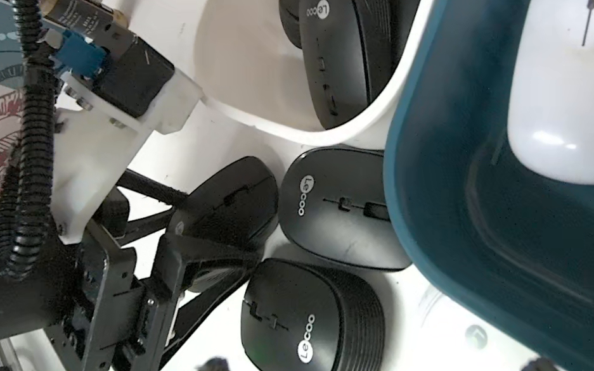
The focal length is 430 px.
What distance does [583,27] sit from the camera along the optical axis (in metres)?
0.15

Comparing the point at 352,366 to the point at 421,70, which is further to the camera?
the point at 352,366

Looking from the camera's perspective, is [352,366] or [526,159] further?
[352,366]

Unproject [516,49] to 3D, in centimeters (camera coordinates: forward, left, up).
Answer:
(19.1, -10.9, 6.3)

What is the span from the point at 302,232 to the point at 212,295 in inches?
2.76

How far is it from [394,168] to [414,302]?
0.285ft

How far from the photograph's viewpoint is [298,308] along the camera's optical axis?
0.751 ft

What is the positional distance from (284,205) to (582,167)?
15.3 cm

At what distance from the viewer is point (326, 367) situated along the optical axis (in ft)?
0.70

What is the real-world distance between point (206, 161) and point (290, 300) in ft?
0.51

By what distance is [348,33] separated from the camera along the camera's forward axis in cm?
20.8

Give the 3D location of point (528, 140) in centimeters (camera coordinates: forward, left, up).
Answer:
(17.2, -10.2, 1.8)

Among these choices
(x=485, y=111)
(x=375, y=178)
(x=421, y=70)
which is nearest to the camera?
(x=421, y=70)

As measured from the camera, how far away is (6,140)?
1.994 ft

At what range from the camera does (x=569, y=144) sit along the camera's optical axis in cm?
16.0

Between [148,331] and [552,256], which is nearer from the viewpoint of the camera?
[552,256]

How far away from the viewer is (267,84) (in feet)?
0.99

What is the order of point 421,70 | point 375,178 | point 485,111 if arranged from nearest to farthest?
point 421,70 → point 485,111 → point 375,178

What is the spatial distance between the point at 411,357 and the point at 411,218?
0.09 metres

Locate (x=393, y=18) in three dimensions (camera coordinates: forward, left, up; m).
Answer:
(0.217, -0.052, 0.084)

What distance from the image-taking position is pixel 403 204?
161 millimetres

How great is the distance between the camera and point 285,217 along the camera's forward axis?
0.807 ft

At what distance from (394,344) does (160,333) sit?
11.5cm
